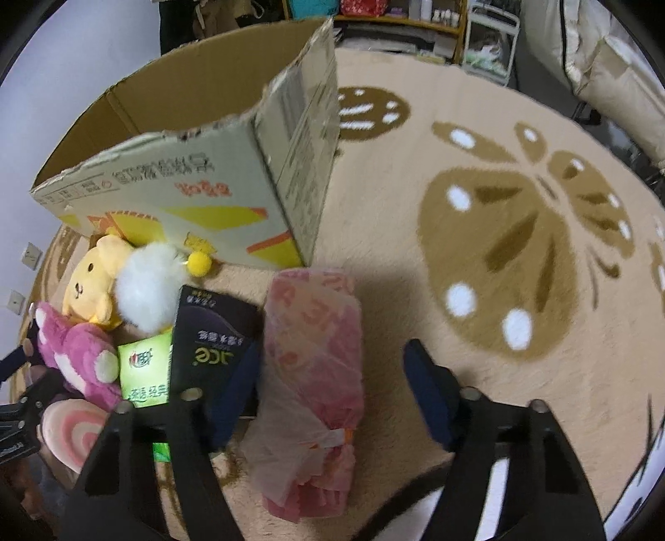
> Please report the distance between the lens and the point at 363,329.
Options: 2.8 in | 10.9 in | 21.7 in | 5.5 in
5.5 in
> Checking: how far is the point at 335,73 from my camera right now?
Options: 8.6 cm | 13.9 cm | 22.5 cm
13.9 cm
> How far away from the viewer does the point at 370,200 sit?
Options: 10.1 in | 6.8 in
6.8 in
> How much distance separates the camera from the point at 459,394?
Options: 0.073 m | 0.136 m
0.073 m
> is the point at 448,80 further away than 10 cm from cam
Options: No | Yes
Yes
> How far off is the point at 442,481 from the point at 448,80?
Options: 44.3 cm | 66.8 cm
44.3 cm
